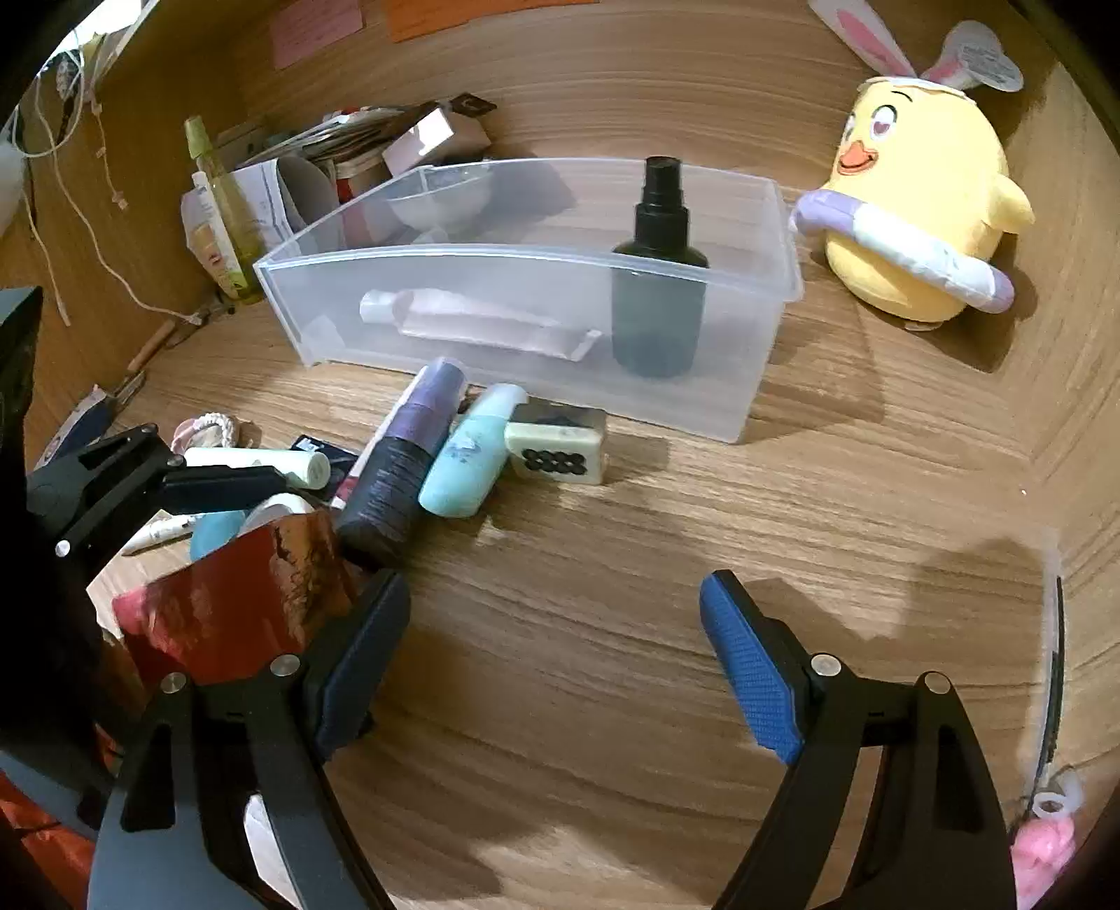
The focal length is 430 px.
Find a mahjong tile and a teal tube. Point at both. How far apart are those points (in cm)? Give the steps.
Mahjong tile: pixel (556, 452), depth: about 15.1 cm
Teal tube: pixel (468, 456), depth: about 14.6 cm
Offset in the image plane: about 3.0 cm
Depth offset = 15.1 - 14.6 = 0.5 cm
Straight-line distance = sqrt(offset in the image plane^2 + depth offset^2) = sqrt(3.0^2 + 0.5^2) = 3.0 cm
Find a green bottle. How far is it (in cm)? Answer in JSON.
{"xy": [223, 201], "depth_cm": 25.6}
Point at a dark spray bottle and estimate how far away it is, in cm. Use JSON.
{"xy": [658, 293], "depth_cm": 12.4}
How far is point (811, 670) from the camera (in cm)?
6.6
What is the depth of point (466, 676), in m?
0.120
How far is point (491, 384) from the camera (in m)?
0.198
